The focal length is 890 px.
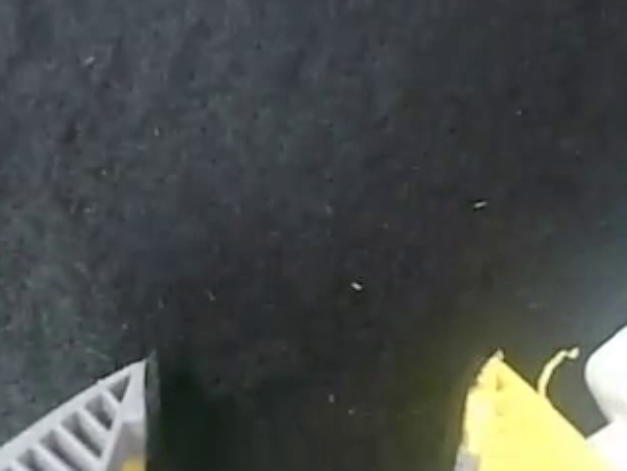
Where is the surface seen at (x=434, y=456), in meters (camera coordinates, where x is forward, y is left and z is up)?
(0.128, -0.017, -0.032)

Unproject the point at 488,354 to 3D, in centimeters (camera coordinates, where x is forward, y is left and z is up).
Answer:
(12.8, -2.5, -1.7)

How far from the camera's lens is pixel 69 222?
0.120 metres

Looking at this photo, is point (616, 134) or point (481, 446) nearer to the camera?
point (481, 446)

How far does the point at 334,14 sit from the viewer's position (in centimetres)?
12.4

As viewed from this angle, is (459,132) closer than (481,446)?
No

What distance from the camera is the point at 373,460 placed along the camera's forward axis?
128 mm

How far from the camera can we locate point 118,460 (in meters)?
0.102

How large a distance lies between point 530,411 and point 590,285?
0.027 m

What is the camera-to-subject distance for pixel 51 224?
4.72 inches

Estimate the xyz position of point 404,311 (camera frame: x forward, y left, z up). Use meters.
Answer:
(0.127, -0.013, -0.011)

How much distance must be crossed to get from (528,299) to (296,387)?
0.035 meters

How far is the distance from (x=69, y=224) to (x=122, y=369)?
0.84 inches

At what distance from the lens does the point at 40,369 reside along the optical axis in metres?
0.121

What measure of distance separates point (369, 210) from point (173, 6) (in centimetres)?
3.9

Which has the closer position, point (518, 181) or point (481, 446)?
point (481, 446)

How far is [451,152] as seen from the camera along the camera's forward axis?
127mm

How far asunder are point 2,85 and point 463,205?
2.58 inches

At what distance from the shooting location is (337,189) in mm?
125

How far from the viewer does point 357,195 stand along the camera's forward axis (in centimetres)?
12.5

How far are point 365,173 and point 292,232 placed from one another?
1.3cm
